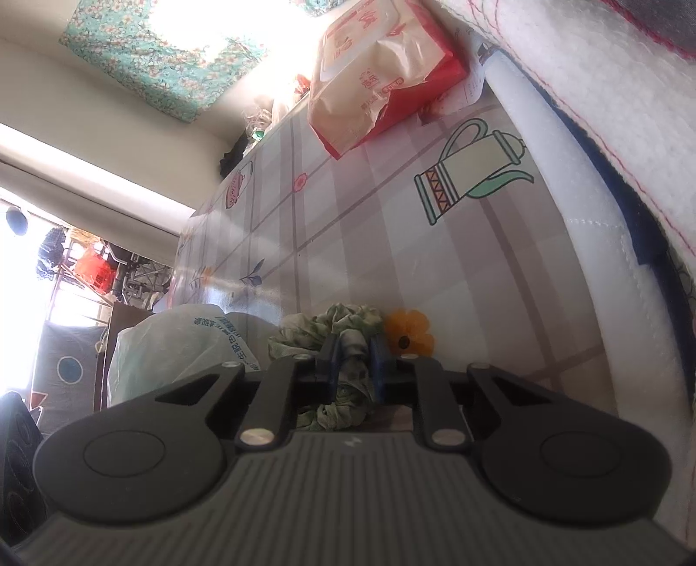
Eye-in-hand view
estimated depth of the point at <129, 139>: 142.8cm
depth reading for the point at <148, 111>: 156.1cm
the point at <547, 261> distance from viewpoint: 11.0cm
